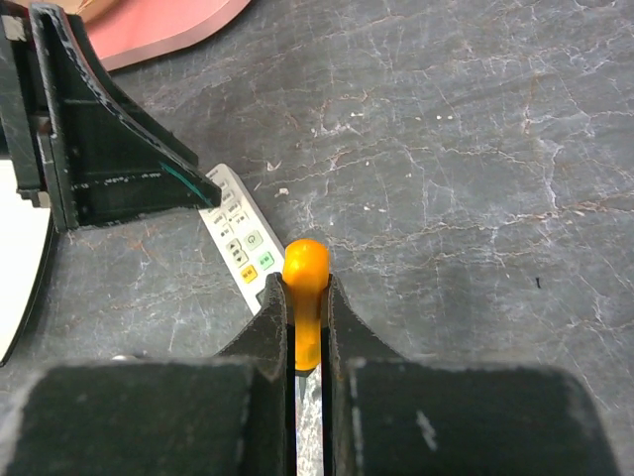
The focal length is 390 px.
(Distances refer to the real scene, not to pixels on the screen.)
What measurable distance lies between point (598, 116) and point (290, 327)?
0.745 feet

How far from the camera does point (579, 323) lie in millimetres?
194

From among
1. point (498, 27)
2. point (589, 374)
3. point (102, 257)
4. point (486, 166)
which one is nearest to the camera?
point (589, 374)

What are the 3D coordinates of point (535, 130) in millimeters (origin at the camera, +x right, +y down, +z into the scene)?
(133, -65, 231)

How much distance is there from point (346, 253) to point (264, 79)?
0.172 m

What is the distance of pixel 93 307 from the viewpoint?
314 millimetres

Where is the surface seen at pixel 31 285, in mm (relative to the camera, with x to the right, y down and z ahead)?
(-239, 39, 322)

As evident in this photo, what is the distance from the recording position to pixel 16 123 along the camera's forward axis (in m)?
0.181

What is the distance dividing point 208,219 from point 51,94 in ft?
0.406

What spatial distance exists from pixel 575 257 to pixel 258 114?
0.241m

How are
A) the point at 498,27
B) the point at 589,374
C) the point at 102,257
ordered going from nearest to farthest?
the point at 589,374 < the point at 498,27 < the point at 102,257

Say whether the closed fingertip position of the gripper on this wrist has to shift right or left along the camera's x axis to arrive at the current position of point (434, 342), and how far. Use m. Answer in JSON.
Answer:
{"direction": "right", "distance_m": 0.069}

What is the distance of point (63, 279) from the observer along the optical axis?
336mm

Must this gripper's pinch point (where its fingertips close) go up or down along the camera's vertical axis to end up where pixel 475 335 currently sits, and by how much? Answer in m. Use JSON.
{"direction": "down", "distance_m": 0.034}

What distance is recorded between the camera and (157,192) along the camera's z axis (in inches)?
8.43

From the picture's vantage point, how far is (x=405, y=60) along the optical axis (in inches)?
10.98

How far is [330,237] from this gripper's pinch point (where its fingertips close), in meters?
0.110

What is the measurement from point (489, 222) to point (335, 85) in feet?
0.507

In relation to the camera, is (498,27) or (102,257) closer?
(498,27)

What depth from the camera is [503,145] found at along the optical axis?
0.235 metres

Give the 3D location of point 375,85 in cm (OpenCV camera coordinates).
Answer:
(4.4, -11.1, 28.2)

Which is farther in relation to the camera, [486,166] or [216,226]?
[216,226]

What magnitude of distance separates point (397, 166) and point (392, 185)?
0.57 inches

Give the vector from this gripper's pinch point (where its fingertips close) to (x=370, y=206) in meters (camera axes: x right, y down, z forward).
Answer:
(0.039, -0.039, 0.105)

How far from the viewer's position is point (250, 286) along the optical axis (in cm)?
24.6

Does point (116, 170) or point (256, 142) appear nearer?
point (116, 170)

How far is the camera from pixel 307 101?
300mm
